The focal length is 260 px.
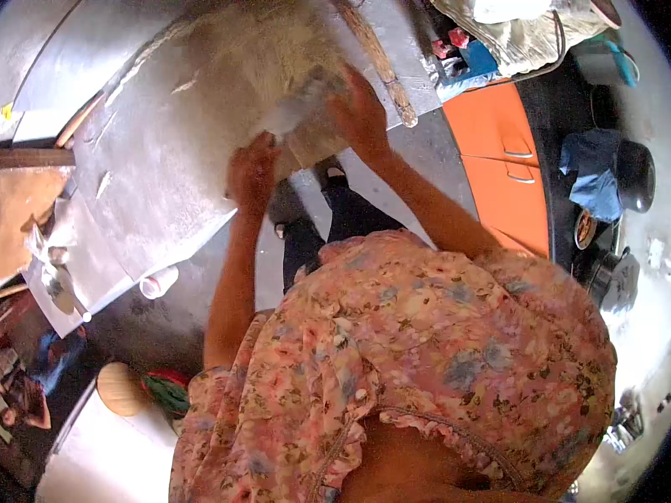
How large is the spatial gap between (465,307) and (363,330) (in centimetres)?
9.6

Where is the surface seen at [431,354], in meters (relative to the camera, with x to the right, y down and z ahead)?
(0.079, 0.084, 0.189)

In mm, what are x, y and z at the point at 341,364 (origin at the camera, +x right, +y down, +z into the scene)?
(5, 90, 192)

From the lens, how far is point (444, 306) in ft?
0.71

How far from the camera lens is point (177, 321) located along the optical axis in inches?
65.57

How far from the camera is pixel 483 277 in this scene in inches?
9.35

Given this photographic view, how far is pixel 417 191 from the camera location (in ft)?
1.16

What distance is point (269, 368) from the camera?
0.24m

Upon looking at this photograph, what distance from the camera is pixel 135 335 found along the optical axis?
1.73 metres

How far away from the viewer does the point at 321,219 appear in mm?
1363

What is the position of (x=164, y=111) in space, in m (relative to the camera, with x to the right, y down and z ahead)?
(-0.371, -0.310, 0.412)

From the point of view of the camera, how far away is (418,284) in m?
0.26

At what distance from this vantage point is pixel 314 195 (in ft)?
4.37
